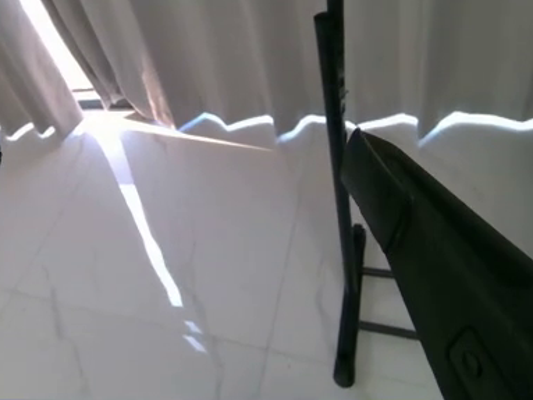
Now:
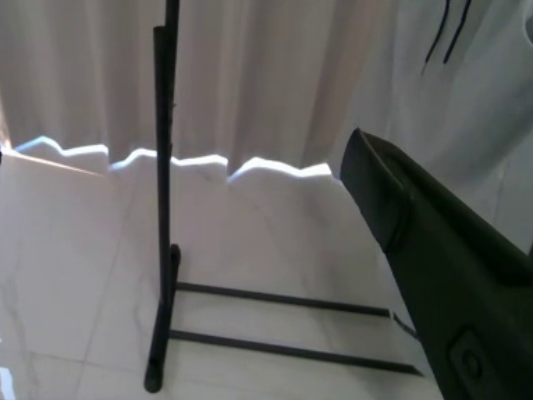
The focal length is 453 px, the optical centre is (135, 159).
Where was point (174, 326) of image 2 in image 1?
[364, 316]
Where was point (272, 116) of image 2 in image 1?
[476, 62]
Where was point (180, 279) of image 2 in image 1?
[366, 263]
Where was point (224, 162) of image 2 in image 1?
[413, 121]
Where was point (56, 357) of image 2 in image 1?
[238, 342]
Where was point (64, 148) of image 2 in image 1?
[228, 123]
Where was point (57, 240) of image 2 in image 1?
[229, 222]
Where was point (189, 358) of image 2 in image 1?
[384, 353]
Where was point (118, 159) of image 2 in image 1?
[286, 130]
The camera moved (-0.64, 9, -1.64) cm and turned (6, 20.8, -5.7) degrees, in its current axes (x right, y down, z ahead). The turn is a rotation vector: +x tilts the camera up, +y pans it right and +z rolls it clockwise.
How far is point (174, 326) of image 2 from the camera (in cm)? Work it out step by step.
Same point in image 1: (364, 316)
Lens distortion: small
Corrected for the turn = (364, 316) rotated by (-6, -20.8, 5.7) degrees = (171, 366)
Disparity in y = 366 − 326 = 40 px
Pixels from centre = 366 − 159 = 207 px
Depth = (focal length × move down − pixels from centre × move ahead) / disparity = (453 × 9 − 207 × (-1.64)) / 40 = (4077 − (-339.48)) / 40 = 4416.48 / 40 = 110.4 cm
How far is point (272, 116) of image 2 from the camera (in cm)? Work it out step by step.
Same point in image 1: (476, 62)
Lens distortion: small
Corrected for the turn = (476, 62) rotated by (-6, -20.8, 5.7) degrees = (268, 144)
Disparity in y = 144 − 116 = 28 px
Pixels from centre = 144 − 159 = -15 px
Depth = (focal length × move down − pixels from centre × move ahead) / disparity = (453 × 9 − (-15) × (-1.64)) / 28 = (4077 − 24.6) / 28 = 4052.4 / 28 = 144.7 cm
